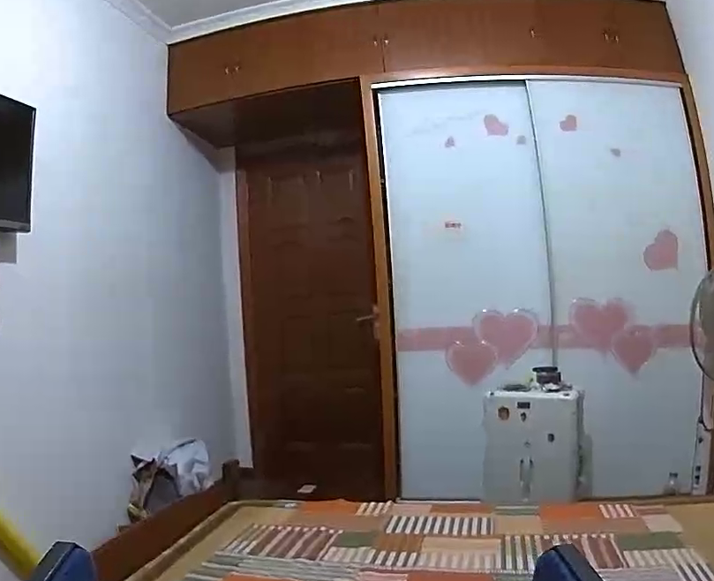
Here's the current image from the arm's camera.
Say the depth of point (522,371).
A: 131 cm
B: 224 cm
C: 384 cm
B
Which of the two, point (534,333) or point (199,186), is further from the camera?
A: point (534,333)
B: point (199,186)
B
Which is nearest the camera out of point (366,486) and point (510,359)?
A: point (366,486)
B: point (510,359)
B
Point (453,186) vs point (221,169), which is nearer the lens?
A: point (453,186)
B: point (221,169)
A
